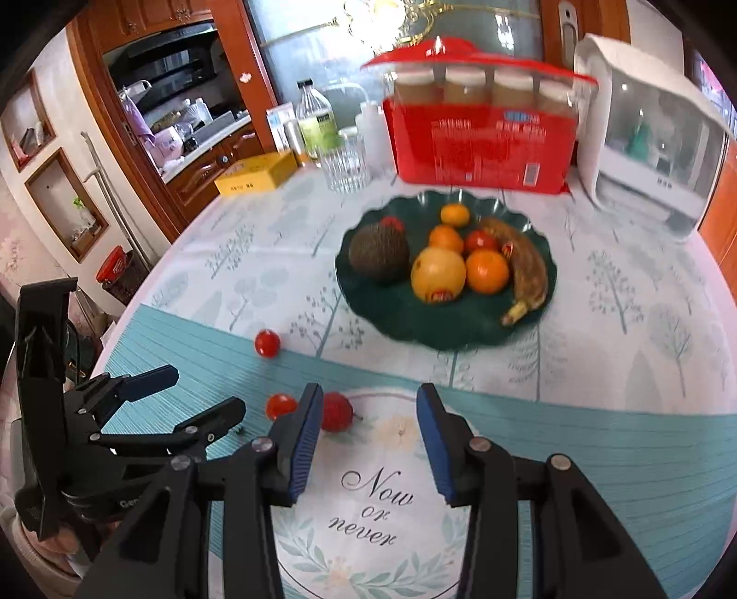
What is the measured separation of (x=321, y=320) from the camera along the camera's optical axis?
294 mm

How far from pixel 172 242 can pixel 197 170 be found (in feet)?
1.33

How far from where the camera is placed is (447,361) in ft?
0.80

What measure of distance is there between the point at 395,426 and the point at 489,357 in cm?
10.3

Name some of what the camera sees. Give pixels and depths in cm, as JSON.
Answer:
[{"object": "green fruit plate", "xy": [461, 323], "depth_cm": 25.3}]

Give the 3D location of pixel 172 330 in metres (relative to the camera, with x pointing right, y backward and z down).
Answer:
(-0.284, -0.335, 0.020)

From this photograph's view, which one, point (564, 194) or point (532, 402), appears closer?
point (532, 402)

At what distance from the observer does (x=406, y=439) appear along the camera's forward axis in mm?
210

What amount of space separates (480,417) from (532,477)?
155 mm

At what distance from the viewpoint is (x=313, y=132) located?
46.5 cm

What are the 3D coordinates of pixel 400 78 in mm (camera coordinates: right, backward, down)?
(41, -266, -309)

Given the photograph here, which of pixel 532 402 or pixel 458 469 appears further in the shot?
pixel 532 402

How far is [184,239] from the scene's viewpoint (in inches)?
19.35

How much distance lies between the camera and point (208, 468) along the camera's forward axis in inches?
2.61

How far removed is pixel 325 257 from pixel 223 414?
0.25 metres

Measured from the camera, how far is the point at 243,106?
141.3cm

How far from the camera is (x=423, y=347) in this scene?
255 millimetres
